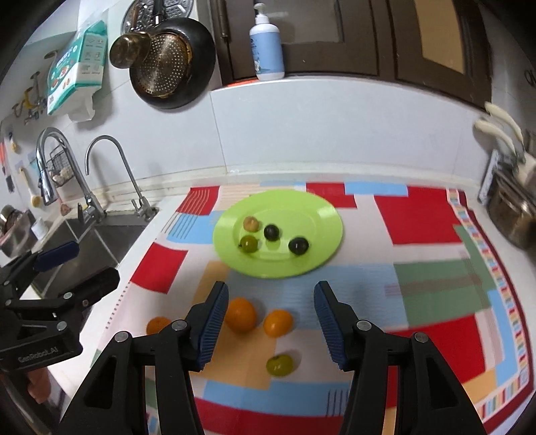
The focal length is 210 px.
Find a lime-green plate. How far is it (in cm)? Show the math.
Location: (301, 214)
Edges: (212, 233), (343, 233)
Size in pixels = 343 - 212 = 131 px
Actual size ≈ 21.7 cm
Depth = focal length · actual size / size in pixels = 210 · 21.7 / 131 = 34.8 cm
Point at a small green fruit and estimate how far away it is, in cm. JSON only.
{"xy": [279, 364], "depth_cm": 17.3}
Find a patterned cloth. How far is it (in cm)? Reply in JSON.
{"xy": [432, 214], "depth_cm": 34.2}
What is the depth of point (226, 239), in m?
0.339
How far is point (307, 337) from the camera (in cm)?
21.5
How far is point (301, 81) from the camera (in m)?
0.317
